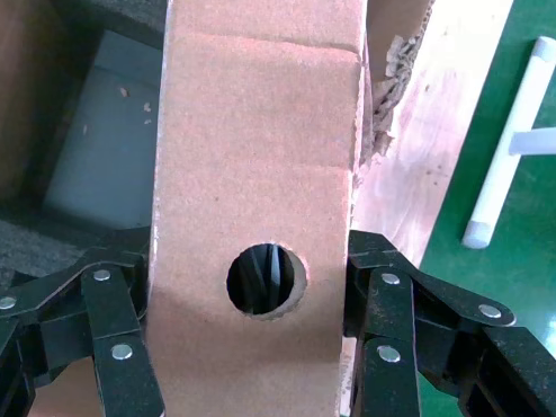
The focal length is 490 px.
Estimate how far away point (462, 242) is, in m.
1.26
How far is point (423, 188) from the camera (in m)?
1.15
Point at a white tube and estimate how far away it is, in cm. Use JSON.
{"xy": [547, 49], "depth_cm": 110.6}
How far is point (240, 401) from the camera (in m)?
0.13
